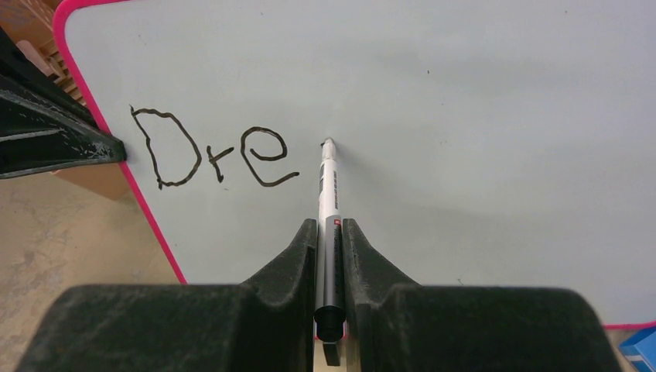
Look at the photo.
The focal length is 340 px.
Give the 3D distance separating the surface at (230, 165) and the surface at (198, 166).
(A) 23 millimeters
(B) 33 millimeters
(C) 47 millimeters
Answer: (A)
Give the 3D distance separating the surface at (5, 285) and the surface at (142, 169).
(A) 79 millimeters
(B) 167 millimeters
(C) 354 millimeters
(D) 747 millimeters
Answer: (C)
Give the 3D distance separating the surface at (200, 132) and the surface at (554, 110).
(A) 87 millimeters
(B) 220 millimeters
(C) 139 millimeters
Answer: (B)
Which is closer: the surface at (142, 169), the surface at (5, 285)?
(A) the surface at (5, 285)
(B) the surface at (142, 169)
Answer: (B)
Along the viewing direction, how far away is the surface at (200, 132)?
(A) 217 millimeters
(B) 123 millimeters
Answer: (A)
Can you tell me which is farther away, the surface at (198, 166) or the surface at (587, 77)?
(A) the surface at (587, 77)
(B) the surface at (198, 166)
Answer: (B)
